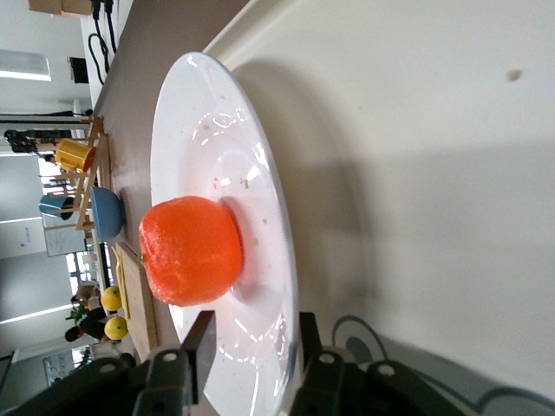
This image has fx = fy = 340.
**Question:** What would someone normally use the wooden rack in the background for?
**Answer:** It is normally used for holding or drying cups and dishes.

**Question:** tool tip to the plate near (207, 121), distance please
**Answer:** 0.128 m.

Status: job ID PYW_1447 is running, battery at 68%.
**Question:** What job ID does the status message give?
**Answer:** The job ID is PYW_1447.

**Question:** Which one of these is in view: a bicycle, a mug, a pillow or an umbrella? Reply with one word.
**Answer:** Mug

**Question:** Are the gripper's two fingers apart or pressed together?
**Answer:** The two fingers are apart, with a gap between them.

